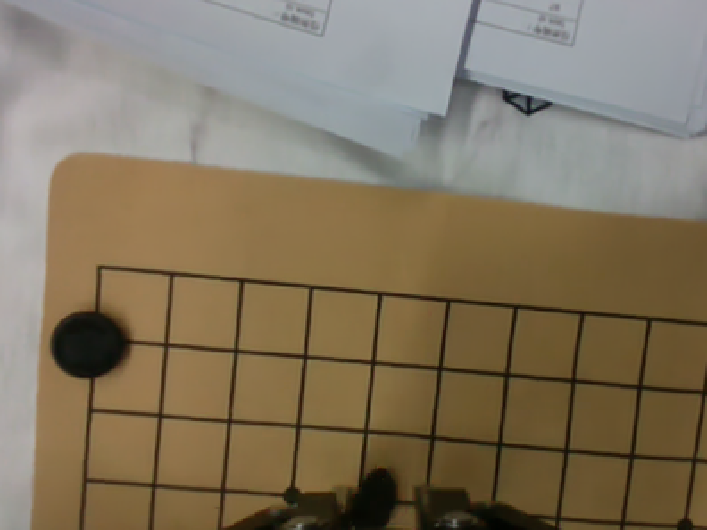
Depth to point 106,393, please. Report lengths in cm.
26.7 cm

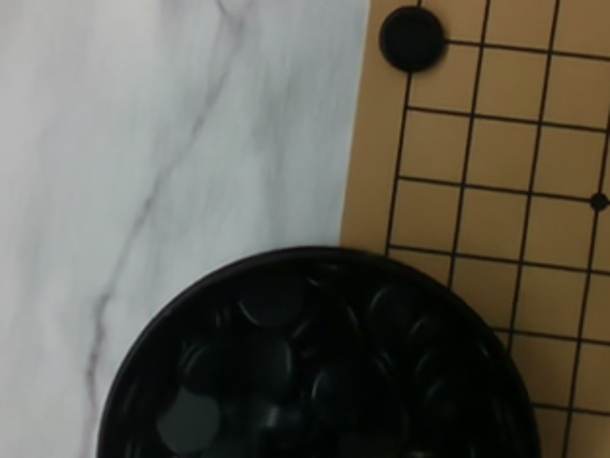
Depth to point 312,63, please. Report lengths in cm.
29.3 cm

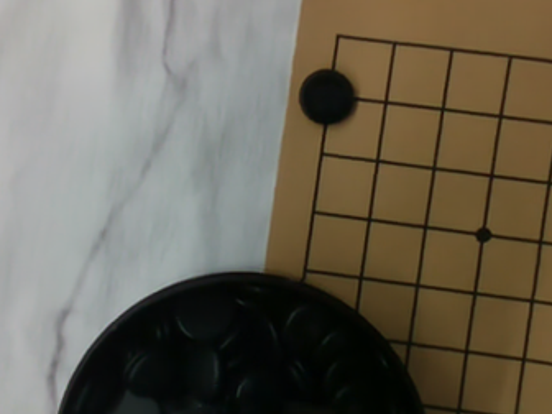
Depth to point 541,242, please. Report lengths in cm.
29.5 cm

